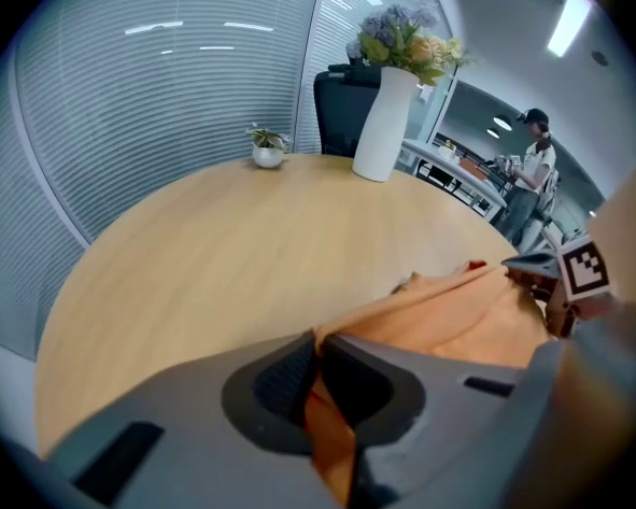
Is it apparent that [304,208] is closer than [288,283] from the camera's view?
No

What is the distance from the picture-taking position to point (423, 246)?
21.7cm

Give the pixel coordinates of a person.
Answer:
(531,181)

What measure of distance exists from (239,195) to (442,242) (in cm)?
34.1

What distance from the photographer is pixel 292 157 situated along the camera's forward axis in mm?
367

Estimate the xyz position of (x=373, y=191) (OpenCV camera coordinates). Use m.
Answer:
(0.114, -0.130, 0.308)

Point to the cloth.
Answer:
(462, 317)

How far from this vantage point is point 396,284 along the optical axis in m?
0.166

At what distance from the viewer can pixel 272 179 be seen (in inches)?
10.90

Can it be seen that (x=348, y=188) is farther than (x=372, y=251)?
Yes

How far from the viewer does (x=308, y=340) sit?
0.095 meters

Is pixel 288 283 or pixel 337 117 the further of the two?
pixel 337 117

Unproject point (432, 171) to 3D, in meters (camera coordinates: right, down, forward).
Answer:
(1.407, -1.023, 1.630)

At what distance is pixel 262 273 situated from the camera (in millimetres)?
151

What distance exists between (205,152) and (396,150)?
0.701 m

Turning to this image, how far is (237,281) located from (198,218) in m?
0.118

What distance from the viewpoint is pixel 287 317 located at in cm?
12.8

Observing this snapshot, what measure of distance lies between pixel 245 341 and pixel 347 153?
797 millimetres

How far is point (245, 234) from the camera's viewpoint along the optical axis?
0.180m
